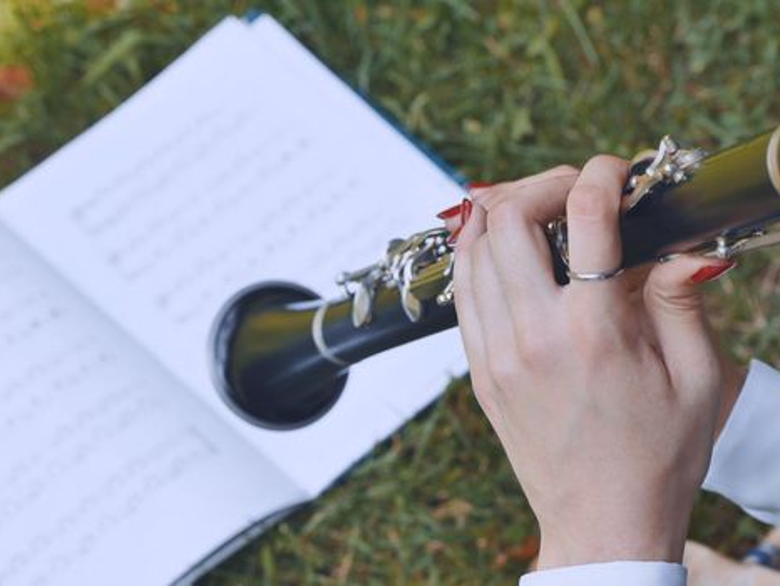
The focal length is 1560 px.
measured depth of the clarinet bell = 79.4 cm
